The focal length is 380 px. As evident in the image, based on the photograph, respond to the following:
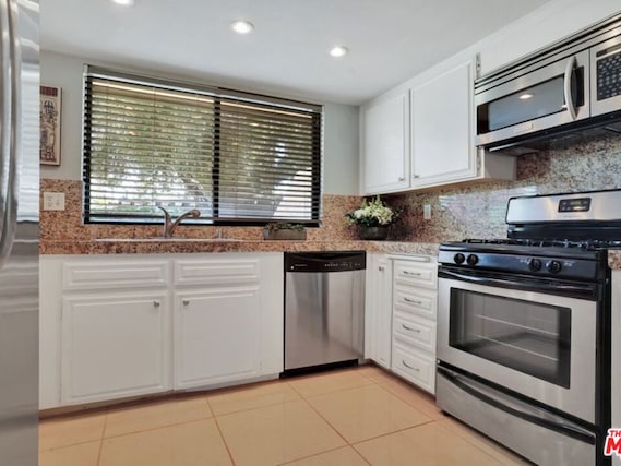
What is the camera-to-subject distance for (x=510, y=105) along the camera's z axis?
6.39ft

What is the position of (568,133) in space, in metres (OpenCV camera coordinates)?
(1.20, -0.46, 1.75)

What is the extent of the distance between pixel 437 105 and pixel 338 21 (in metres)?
0.85

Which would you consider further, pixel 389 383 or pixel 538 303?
pixel 389 383

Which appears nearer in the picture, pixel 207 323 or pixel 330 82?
pixel 207 323

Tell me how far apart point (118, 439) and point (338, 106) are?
9.02 feet

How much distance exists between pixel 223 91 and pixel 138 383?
2.04 metres

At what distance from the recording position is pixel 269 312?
2311mm

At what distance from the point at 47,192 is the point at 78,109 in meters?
0.56

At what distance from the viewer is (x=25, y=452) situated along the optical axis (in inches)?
30.4

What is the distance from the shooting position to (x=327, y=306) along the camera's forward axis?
2.46 metres

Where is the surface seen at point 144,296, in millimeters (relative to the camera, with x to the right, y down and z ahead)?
(-887, 339, 1999)

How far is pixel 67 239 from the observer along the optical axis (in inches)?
92.0

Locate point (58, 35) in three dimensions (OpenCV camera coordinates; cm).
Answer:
(-143, -112, 211)

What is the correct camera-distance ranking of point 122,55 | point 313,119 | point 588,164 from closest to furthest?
point 588,164 → point 122,55 → point 313,119

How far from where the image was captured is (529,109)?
6.07 feet

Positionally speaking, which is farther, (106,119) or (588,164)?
(106,119)

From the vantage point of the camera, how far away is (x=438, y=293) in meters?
2.01

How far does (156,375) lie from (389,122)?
2306 millimetres

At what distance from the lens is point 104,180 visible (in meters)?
2.46

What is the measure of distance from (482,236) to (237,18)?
6.30 ft

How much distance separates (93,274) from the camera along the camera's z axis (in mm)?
1893

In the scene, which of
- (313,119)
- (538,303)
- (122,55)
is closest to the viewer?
(538,303)
